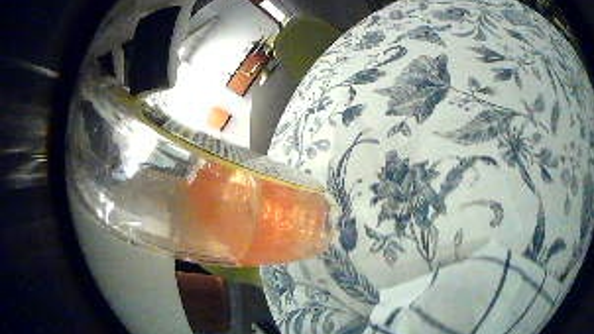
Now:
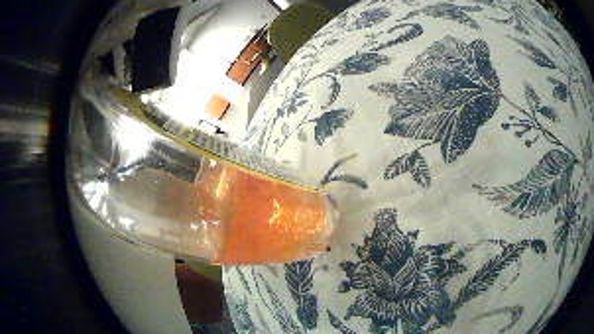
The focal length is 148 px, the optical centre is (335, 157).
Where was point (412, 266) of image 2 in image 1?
[410, 177]
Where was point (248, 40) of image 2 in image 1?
[247, 52]
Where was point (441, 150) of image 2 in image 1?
[416, 119]
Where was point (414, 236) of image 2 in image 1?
[407, 161]
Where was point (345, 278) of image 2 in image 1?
[373, 195]
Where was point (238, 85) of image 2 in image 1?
[239, 96]
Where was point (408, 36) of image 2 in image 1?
[396, 56]
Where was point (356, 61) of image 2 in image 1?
[364, 75]
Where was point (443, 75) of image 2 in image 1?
[417, 81]
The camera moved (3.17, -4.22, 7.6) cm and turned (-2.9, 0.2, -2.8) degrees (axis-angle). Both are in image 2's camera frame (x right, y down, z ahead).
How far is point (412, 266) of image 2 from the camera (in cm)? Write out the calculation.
Match in image 1: (410, 177)
Lens distortion: too large to triangulate
Depth by eye ~ 6.2 cm
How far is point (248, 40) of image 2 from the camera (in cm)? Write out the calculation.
Match in image 1: (247, 52)
Lens distortion: too large to triangulate
Depth by eye ~ 324.6 cm
